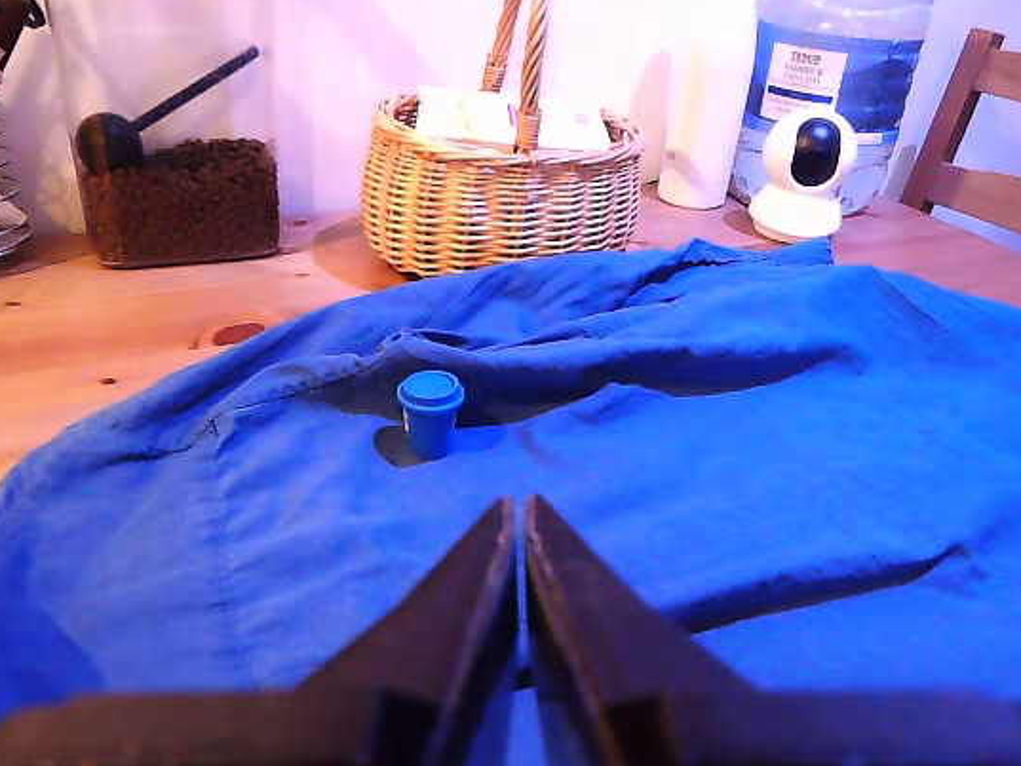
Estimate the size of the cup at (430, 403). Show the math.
Real size ~ 4.8 cm
Endpoints: (430, 371), (430, 459)
Apparent size = 459 - 371 = 88 px
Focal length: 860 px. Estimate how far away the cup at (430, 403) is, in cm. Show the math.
Distance from the camera = focal length * real size / apparent size = 860 * 4.8 / 88 = 46.9 cm
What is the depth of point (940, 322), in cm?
58.9
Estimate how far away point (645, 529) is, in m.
0.425
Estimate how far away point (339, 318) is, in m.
0.533
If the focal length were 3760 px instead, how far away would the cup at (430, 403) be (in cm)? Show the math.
Distance from the camera = focal length * real size / apparent size = 3760 * 4.8 / 88 = 205.1 cm
